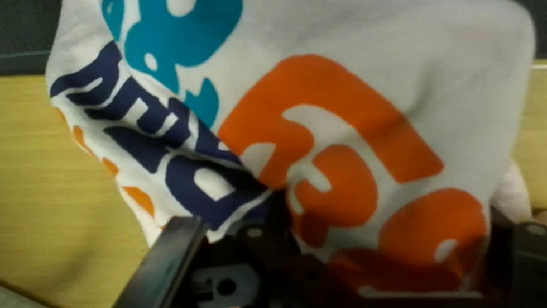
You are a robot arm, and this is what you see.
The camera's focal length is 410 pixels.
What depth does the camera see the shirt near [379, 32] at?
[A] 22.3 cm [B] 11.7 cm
[B]
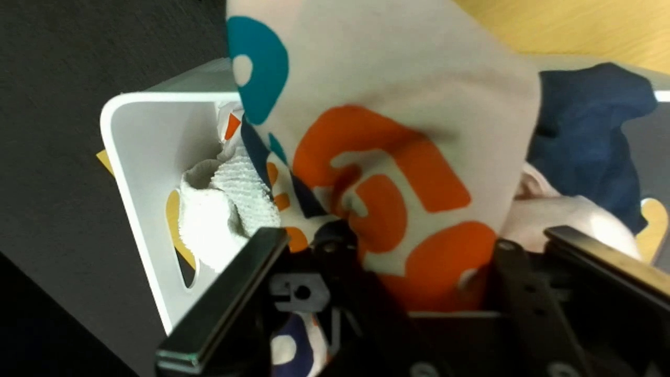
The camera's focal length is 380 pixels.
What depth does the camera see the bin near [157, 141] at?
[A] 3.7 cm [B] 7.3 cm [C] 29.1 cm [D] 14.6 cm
[C]
